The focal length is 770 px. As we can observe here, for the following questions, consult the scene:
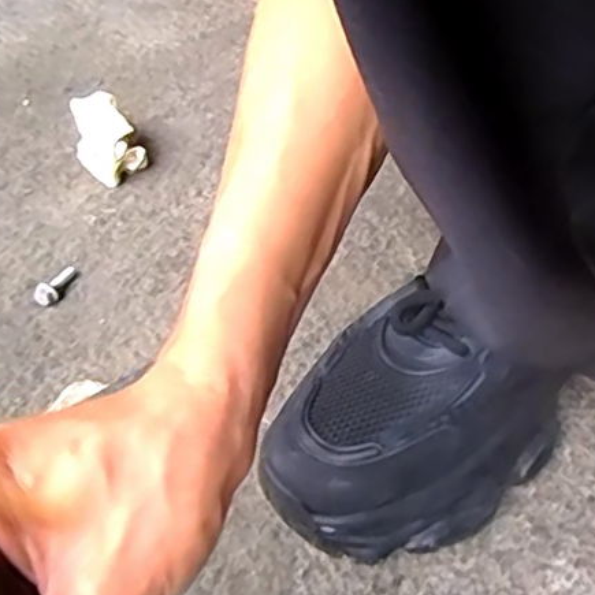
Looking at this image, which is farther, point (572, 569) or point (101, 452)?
point (572, 569)

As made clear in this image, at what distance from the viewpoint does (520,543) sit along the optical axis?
37.9 centimetres

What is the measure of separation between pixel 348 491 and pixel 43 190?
0.419m

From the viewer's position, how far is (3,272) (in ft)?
1.883

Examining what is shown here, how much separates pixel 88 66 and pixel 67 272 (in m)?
0.348

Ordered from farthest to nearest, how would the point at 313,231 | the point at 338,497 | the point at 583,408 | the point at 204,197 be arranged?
the point at 204,197, the point at 583,408, the point at 338,497, the point at 313,231

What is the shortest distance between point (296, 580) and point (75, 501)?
167mm

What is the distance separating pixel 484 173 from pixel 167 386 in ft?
0.408

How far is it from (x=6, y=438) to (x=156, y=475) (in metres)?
0.045

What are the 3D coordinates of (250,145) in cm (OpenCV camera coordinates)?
(-1.8, -6.0, 30.0)

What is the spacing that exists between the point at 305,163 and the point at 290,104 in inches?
0.99

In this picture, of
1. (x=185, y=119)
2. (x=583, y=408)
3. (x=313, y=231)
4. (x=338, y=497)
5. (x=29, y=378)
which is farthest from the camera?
(x=185, y=119)

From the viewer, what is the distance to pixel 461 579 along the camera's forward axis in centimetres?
37.1

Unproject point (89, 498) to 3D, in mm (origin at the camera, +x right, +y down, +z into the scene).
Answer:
(-59, 57, 239)

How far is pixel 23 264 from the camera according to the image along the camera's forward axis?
57.6 centimetres

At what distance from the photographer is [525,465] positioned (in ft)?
1.281

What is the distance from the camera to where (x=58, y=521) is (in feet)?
0.779

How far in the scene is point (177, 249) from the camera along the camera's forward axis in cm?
56.8

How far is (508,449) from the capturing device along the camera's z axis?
14.98 inches

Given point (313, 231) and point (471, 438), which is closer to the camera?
point (313, 231)

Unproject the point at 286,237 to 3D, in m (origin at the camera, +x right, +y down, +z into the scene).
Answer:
(-0.004, -0.023, 0.291)

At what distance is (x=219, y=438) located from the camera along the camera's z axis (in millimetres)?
257

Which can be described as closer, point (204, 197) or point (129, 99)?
point (204, 197)
